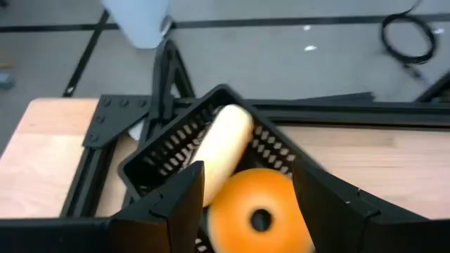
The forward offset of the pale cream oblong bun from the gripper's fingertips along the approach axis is 5 centimetres.
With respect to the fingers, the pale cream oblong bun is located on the left.
